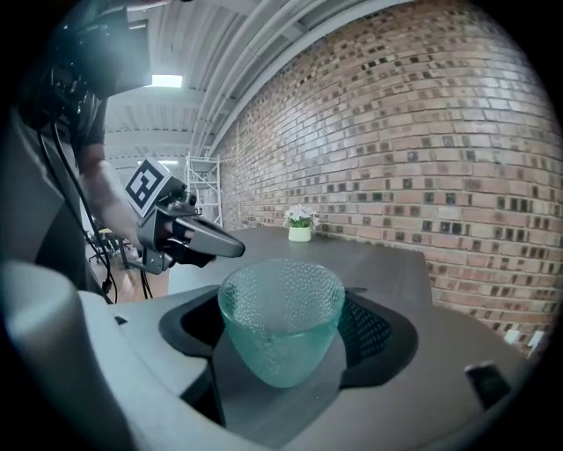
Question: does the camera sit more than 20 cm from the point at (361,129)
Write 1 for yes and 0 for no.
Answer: 1

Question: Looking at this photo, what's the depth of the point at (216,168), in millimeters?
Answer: About 2461 mm from the camera.

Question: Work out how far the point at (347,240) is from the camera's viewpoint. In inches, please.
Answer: The camera is 27.7 in from the point at (347,240).

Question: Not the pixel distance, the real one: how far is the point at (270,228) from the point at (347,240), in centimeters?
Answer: Close to 64.1 cm.

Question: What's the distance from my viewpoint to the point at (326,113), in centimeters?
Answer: Approximately 67.2 cm.

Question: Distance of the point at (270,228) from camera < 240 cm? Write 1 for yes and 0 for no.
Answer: 1

